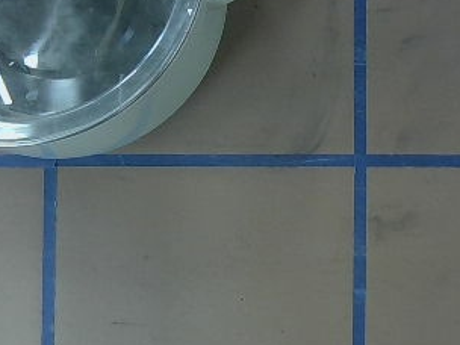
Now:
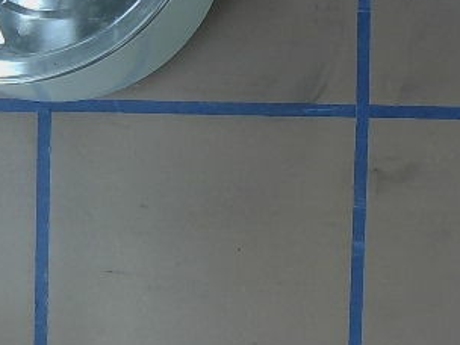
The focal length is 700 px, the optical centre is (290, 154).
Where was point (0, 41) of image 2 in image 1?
[8, 102]
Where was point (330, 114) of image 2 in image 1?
[329, 164]
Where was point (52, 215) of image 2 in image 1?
[58, 268]
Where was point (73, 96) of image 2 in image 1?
[78, 153]
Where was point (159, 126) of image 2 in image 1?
[162, 179]
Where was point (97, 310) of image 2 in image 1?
out of view
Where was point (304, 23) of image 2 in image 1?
[302, 77]
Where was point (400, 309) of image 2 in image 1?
out of view
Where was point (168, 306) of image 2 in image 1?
out of view
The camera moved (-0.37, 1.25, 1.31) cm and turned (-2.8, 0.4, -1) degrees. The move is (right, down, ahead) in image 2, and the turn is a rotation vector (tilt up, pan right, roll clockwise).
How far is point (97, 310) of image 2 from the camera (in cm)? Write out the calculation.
In image 1: out of view, so can't triangulate
Depth by eye ≈ 54.0 cm
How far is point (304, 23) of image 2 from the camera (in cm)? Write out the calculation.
In image 1: (302, 77)
Lens distortion: small
Corrected for the turn = (302, 77) rotated by (2.8, -0.4, 1) degrees = (299, 42)
Disparity in y = 42 - 23 = 19 px
Pixels from centre = 42 - 154 = -112 px
Depth = (focal length · move down - pixels from centre · move ahead) / disparity = (700 · 1.25 - (-112) · 1.31) / 19 = (875 - (-146.72)) / 19 = 1021.72 / 19 = 53.8 cm
